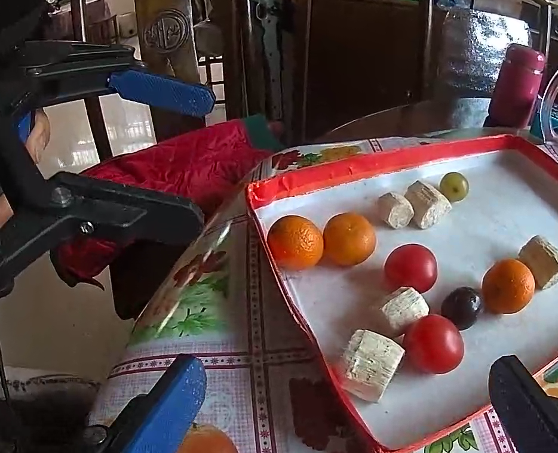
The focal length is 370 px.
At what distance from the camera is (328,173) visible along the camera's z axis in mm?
285

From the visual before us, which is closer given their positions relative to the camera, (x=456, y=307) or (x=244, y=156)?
(x=456, y=307)

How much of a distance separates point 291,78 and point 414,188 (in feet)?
3.612

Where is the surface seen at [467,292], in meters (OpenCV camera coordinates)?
(0.108, 0.038, 0.190)

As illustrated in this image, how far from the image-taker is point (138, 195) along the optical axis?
113 millimetres

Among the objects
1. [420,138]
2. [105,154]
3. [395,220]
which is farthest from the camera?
[105,154]

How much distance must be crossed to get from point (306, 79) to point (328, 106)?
5.32 inches

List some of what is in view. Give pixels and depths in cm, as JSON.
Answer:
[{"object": "cabinet", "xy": [365, 46], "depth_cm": 110.3}]

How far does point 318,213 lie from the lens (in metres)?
0.282

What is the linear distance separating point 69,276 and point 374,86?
1081mm

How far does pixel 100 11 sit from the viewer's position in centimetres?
316.4

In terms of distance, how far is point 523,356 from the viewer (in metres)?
0.176

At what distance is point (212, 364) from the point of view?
19.4cm

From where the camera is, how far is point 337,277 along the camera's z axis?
234 mm

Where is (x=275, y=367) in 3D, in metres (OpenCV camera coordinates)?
(-0.004, 0.077, 0.193)

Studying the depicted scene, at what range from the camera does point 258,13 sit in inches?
43.05

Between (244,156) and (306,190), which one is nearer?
(306,190)

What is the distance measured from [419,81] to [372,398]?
2.376 ft
